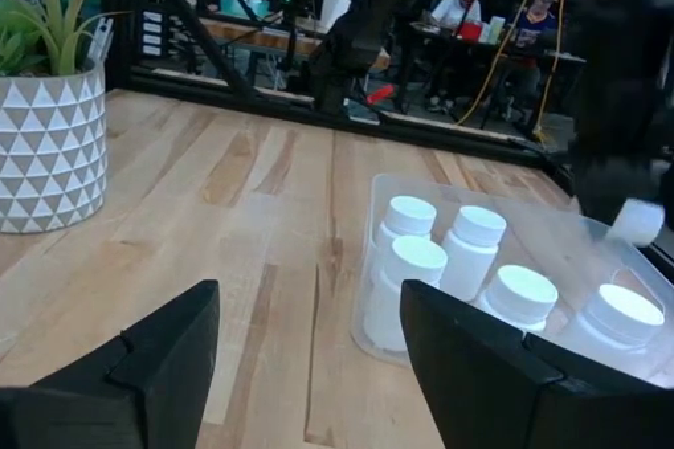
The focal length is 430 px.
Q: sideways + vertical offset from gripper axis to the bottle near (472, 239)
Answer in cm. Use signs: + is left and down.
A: -13.3, +6.5
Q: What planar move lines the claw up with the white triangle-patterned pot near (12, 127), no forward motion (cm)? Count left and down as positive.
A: +19.9, -1.7
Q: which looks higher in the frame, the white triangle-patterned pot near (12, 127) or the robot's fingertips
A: the white triangle-patterned pot near (12, 127)
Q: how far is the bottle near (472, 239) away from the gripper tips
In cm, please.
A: 25.2
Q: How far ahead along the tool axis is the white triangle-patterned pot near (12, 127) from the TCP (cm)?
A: 20.9
